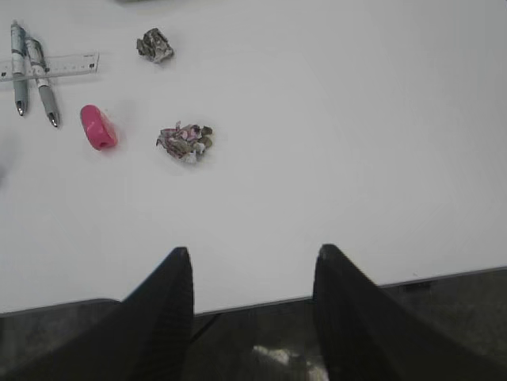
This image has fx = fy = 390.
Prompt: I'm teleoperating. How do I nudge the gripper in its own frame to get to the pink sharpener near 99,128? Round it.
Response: Left by 14cm; down by 4cm; forward by 25cm.

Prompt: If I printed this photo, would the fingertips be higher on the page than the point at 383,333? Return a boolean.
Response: True.

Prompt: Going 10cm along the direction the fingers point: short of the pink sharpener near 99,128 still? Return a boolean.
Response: True

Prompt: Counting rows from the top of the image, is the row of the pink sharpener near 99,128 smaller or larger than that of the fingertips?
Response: Smaller.

